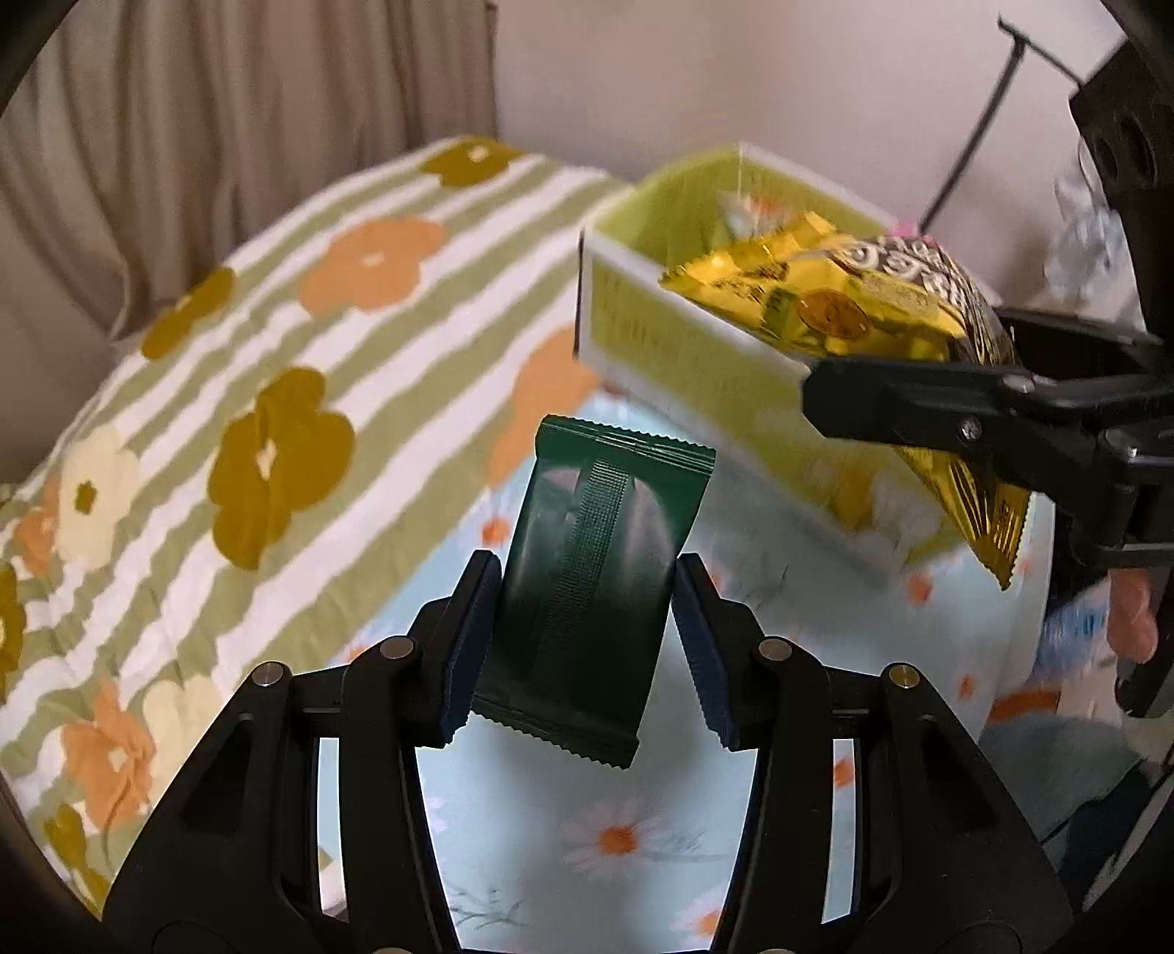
The width of the dark green packet at (587, 587) is 5cm.
From the viewpoint of this photo, the dark green packet at (587, 587) is 12cm away.
